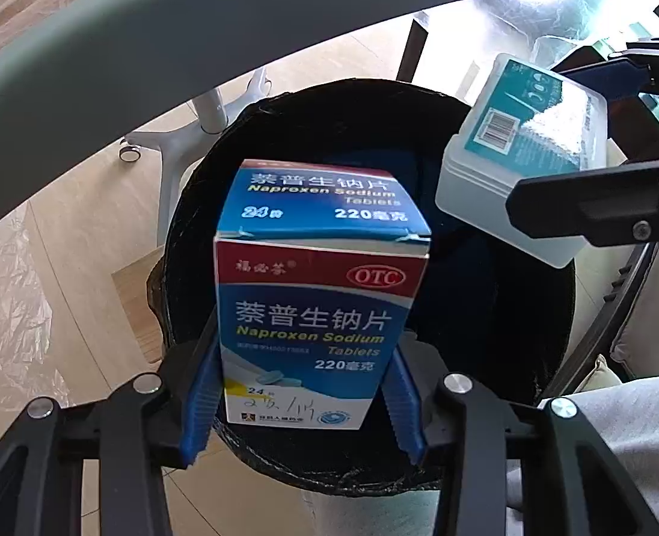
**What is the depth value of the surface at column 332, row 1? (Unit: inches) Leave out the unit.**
3.2

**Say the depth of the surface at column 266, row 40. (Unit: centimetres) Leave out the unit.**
8.3

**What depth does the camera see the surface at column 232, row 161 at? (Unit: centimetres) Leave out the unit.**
18.5

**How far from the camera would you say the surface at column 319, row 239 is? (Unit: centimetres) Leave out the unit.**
6.5

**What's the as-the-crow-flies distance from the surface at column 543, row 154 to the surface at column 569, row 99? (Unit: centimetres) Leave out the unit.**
4.0

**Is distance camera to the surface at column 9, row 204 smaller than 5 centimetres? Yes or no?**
no

